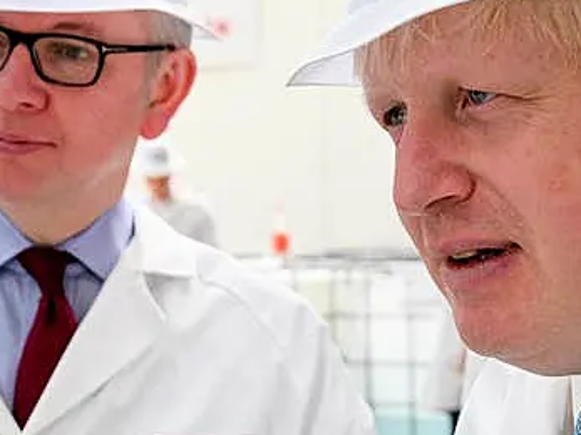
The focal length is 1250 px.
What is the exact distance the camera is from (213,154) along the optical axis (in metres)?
5.41

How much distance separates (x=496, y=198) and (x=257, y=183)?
14.6 ft

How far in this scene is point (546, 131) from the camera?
890mm

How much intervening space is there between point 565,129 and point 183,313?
72 centimetres

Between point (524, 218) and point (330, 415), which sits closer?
point (524, 218)

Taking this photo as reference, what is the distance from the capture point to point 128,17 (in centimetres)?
152

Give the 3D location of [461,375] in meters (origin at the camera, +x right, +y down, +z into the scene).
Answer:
(0.43, 0.40, 3.16)

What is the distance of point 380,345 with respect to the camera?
309 cm

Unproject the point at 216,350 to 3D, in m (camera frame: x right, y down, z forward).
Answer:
(-0.09, 0.16, 1.49)

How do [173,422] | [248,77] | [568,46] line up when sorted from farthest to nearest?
[248,77] → [173,422] → [568,46]

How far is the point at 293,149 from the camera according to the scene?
5258mm

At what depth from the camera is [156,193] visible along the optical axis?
495cm

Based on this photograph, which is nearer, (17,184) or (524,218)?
(524,218)

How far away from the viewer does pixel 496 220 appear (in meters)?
0.90

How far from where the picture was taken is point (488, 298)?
93cm

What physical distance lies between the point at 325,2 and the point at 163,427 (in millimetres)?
3827

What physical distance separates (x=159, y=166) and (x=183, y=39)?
3.33 meters

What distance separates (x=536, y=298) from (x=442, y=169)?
0.12 m

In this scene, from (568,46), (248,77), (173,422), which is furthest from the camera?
(248,77)

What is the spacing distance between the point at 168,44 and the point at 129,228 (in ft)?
0.77

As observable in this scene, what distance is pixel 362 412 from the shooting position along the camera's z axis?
5.06 feet

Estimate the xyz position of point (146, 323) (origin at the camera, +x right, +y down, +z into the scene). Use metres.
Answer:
(-0.17, 0.12, 1.47)

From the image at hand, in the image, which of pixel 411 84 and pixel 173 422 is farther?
pixel 173 422
